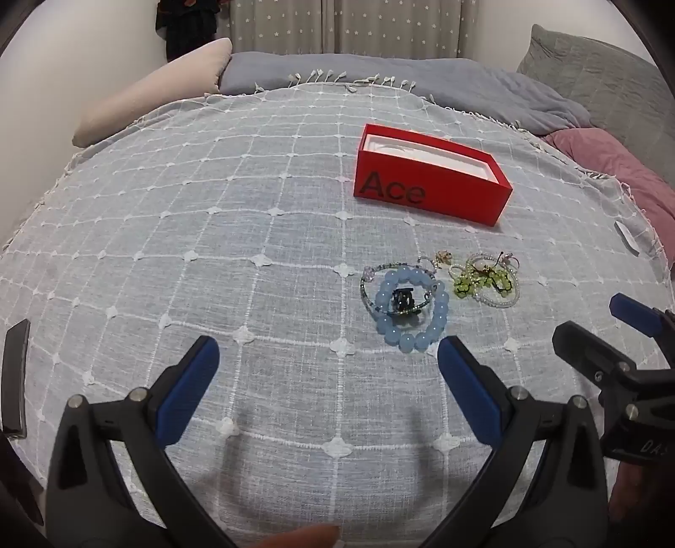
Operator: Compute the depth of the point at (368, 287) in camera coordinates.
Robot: Approximately 8.3 in.
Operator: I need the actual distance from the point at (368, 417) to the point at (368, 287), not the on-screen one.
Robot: Approximately 4.1 in.
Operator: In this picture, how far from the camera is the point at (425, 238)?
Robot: Approximately 9.7 in.
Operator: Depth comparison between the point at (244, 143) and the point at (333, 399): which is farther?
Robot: The point at (244, 143).
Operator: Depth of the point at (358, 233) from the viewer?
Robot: Approximately 9.8 in.
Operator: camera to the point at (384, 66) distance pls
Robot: Approximately 32.3 in.
